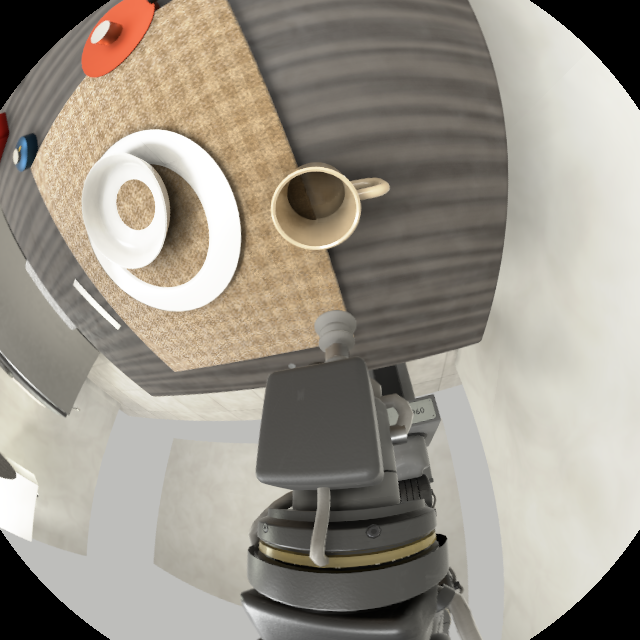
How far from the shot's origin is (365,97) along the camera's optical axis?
0.542 feet

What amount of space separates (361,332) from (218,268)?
0.27 m

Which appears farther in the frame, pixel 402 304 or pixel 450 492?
pixel 450 492

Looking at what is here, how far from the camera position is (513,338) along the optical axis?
85.2 centimetres

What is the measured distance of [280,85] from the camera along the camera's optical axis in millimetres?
154

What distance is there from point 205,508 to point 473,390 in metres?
4.27

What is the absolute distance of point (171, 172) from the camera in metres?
0.20

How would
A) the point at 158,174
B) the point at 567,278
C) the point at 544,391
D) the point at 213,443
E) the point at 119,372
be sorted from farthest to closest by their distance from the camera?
the point at 213,443 → the point at 119,372 → the point at 544,391 → the point at 567,278 → the point at 158,174

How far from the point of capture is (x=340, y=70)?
142 mm

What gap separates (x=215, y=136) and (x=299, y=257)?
19.3 cm

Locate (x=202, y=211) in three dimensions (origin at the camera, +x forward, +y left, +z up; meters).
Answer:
(0.246, 0.150, 0.139)

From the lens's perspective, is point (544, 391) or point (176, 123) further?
point (544, 391)

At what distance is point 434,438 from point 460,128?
3437 millimetres

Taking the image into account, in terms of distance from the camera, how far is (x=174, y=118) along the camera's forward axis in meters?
0.15

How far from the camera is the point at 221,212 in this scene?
0.808 ft

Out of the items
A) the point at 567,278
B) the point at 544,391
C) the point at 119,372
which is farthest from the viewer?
the point at 119,372

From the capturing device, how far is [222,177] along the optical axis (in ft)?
0.70

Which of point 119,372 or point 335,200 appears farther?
point 119,372

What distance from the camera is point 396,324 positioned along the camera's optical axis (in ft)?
1.33

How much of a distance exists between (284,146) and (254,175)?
4.8cm

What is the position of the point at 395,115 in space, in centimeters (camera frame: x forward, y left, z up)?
(17.8, -8.5, 23.1)

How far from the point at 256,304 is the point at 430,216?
29.0 centimetres

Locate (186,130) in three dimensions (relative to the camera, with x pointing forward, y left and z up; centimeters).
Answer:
(17.0, 15.4, 21.9)
